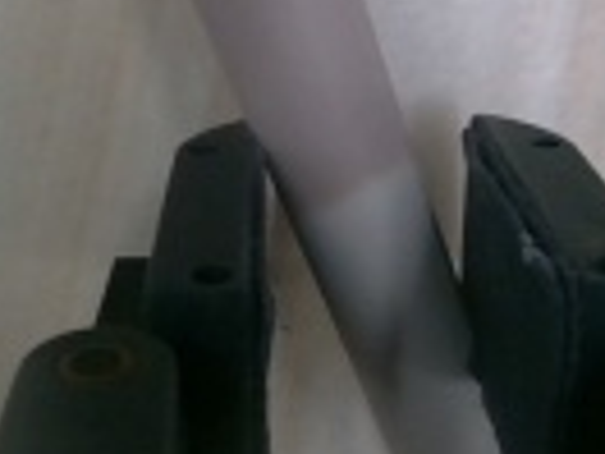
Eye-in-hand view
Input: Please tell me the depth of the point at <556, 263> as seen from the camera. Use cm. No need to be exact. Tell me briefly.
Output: From where the picture was taken, the point at <556, 263> is about 7 cm away.
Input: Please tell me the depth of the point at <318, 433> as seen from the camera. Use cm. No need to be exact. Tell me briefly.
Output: From where the picture was taken, the point at <318, 433> is about 12 cm away.
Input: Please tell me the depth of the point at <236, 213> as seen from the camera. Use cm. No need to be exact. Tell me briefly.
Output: From where the picture was taken, the point at <236, 213> is about 8 cm away.
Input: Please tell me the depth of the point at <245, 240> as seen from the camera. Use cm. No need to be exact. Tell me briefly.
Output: From where the picture was taken, the point at <245, 240> is about 8 cm away.
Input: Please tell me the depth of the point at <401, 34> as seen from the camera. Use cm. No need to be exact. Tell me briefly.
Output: From where the picture was taken, the point at <401, 34> is about 11 cm away.
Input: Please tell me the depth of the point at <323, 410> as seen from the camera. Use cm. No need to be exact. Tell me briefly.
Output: From where the picture was taken, the point at <323, 410> is about 12 cm away.
